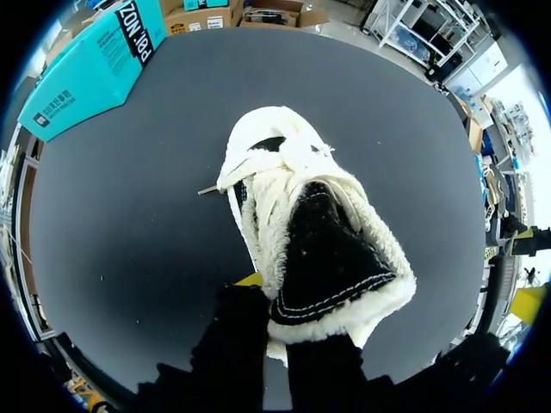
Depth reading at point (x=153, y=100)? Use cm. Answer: Close to 17.9 cm.
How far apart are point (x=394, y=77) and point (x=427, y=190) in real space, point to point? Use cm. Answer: 25.4 cm
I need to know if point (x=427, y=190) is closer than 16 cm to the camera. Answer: Nope.
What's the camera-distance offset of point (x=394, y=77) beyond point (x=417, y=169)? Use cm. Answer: Depth difference is 4.8 cm.
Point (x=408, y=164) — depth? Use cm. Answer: Its depth is about 20.8 cm.
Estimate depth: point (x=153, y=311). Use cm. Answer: Point (x=153, y=311) sits about 13.3 cm away.
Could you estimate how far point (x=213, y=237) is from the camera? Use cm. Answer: I'd say 15.9 cm.
